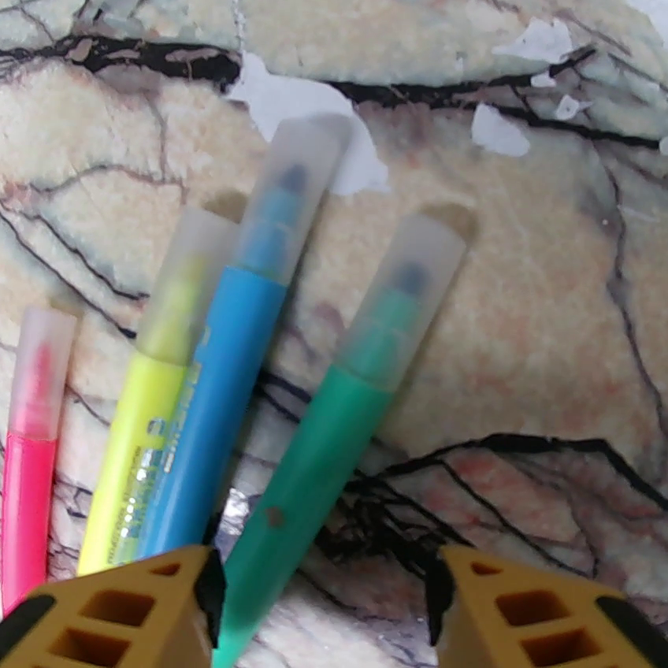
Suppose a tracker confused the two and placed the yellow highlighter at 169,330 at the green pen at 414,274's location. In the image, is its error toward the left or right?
right

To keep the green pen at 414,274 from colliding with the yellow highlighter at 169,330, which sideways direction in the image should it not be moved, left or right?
left

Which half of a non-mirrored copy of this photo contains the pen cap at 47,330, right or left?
left

